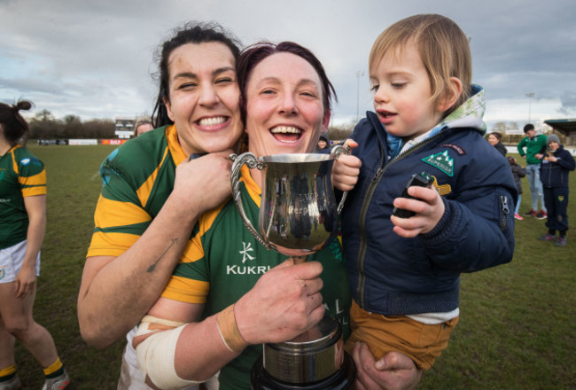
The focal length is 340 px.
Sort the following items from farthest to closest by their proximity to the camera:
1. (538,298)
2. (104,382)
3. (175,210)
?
(538,298) > (104,382) > (175,210)

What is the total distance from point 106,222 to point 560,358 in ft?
15.8

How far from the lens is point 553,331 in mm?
4344

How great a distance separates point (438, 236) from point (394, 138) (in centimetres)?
77

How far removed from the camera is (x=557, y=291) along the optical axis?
17.7 ft

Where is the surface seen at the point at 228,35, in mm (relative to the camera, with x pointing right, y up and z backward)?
(-364, 973, -2090)

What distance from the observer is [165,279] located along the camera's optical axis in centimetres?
136

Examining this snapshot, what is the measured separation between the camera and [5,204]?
337 centimetres

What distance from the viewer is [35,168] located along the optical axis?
11.3ft

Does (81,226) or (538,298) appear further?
(81,226)

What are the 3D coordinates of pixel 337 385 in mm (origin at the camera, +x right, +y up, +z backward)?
(183, -709, -1281)

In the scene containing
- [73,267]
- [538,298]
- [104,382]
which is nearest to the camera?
[104,382]

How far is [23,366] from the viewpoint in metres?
3.72

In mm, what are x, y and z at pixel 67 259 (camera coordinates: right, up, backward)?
(-4161, -1214, -6492)

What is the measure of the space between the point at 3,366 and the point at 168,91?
128 inches

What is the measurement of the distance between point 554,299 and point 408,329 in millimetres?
5090

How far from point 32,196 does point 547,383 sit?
5.49 m

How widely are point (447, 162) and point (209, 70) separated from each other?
1197 mm

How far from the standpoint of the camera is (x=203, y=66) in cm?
171

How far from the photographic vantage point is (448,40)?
1.66 meters

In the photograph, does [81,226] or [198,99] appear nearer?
[198,99]

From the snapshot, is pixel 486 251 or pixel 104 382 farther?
pixel 104 382

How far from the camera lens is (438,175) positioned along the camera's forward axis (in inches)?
56.1
